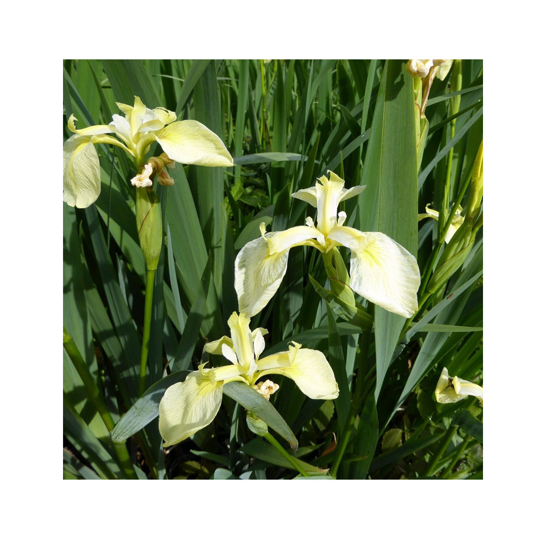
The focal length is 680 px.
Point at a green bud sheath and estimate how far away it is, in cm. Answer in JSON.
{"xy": [149, 225], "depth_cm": 36.1}
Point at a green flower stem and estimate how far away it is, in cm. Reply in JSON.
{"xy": [97, 401], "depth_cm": 39.8}
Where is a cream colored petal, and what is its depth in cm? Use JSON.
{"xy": [380, 269], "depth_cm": 32.0}
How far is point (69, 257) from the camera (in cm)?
39.6
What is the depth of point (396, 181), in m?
0.346
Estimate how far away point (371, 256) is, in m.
0.324
